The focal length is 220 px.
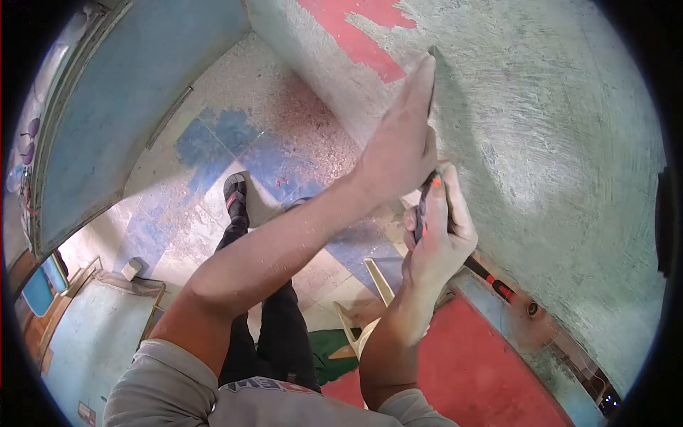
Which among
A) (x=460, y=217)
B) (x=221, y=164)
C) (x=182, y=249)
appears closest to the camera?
(x=460, y=217)

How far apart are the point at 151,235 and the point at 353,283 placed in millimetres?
1242

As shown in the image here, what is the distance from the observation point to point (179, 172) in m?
0.819

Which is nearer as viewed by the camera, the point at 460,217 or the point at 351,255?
the point at 460,217

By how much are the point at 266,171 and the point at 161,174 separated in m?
0.560

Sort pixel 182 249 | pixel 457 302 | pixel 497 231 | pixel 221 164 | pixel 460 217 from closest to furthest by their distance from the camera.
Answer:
1. pixel 460 217
2. pixel 497 231
3. pixel 221 164
4. pixel 182 249
5. pixel 457 302

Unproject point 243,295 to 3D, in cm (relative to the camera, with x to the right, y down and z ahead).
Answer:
(-10.2, 7.8, 20.8)

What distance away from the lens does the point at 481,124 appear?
0.228 m

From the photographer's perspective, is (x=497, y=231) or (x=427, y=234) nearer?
(x=427, y=234)

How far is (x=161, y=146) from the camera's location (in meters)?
0.734

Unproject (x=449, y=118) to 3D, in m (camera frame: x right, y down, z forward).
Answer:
(0.173, -0.163, 0.282)

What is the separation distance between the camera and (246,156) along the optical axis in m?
0.897

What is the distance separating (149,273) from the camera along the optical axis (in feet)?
3.059

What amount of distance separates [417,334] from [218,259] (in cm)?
27.3

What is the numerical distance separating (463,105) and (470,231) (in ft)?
0.568

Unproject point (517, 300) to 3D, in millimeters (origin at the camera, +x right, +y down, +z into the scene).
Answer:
(876, 385, 755)

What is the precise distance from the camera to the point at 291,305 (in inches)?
22.65

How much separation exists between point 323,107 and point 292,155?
0.259 meters

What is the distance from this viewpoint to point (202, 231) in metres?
0.966

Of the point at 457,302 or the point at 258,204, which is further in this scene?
the point at 457,302

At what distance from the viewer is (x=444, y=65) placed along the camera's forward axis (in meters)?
0.200

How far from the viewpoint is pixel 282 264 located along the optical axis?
0.717ft

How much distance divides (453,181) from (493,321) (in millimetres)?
1340
